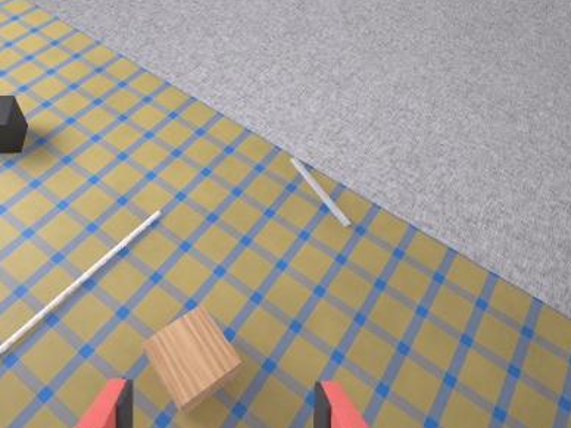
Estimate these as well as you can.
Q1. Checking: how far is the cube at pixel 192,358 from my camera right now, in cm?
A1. 22.0 cm

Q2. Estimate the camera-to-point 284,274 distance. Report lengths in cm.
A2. 30.5 cm

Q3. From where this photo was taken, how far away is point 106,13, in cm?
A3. 182.6 cm

